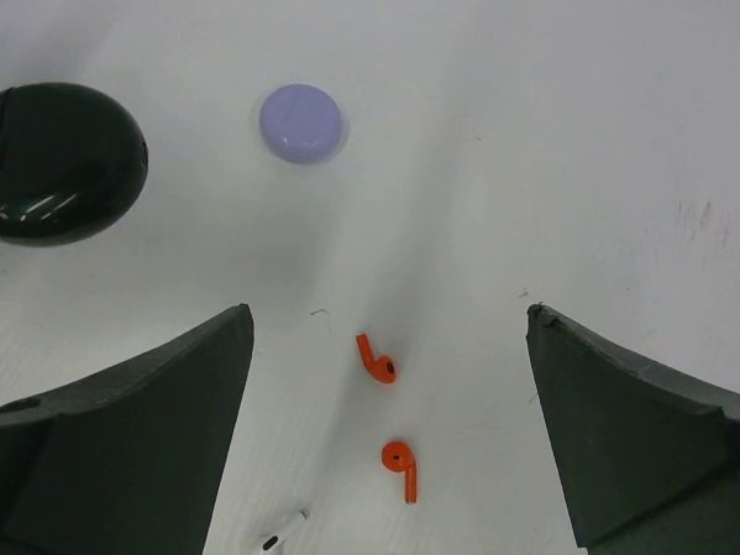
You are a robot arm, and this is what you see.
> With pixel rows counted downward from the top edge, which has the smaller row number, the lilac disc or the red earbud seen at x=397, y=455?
the lilac disc
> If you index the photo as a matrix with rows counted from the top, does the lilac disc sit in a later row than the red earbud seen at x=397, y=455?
no
